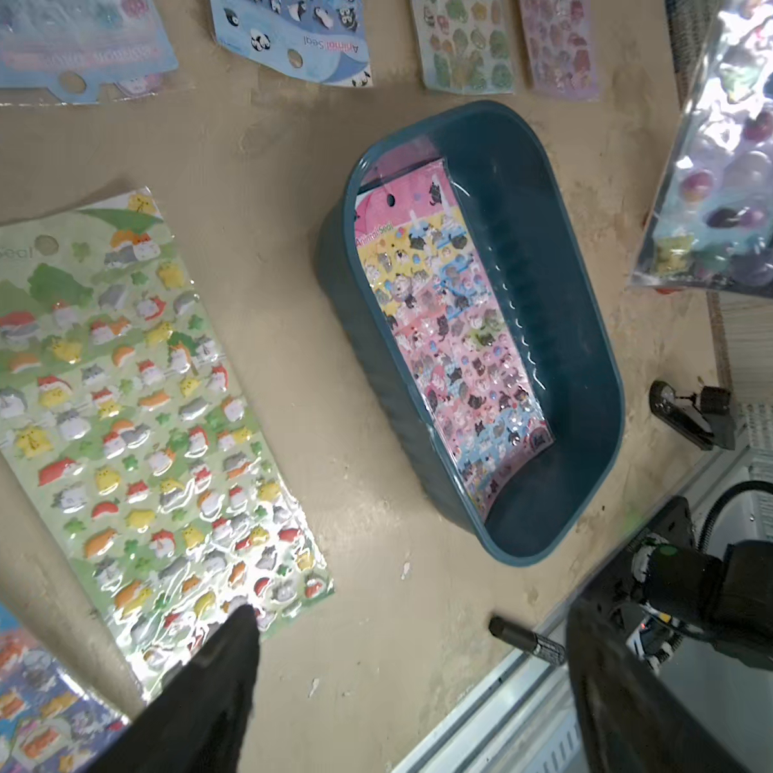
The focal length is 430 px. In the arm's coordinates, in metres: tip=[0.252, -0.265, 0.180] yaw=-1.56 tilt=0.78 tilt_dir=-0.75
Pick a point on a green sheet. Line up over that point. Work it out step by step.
Green sheet: pixel (106, 400)
Where the gripper would land: (241, 495)
Gap right in the image ≈ -0.060 m
Gap up in the image ≈ 0.047 m
Image right, in the arm's axes = (cos(yaw), sin(yaw)) = (cos(-1.56), sin(-1.56)) = (0.011, -1.000)
Image up, in the arm's axes = (-sin(yaw), cos(yaw)) = (1.000, 0.011)
Move = gap right × image right + gap up × image up = -0.060 × (0.011, -1.000) + 0.047 × (1.000, 0.011) = (0.046, 0.061) m
Target = tip + move = (0.252, -0.265) + (0.046, 0.061) = (0.298, -0.204) m
Length of the move = √(0.046² + 0.061²) = 0.076 m
Already lined up (within 0.02 m)? 0.076 ≥ 0.02, so no
